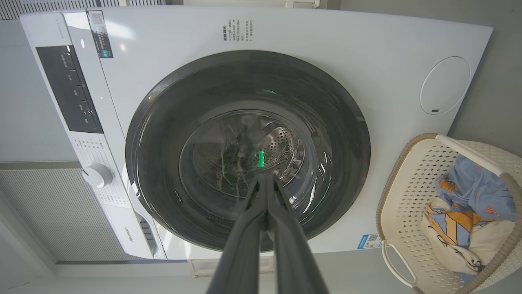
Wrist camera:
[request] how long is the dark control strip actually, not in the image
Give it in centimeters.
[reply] 14.2
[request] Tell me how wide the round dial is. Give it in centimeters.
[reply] 5.0
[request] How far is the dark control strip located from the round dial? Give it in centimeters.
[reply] 16.4
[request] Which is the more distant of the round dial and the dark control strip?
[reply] round dial
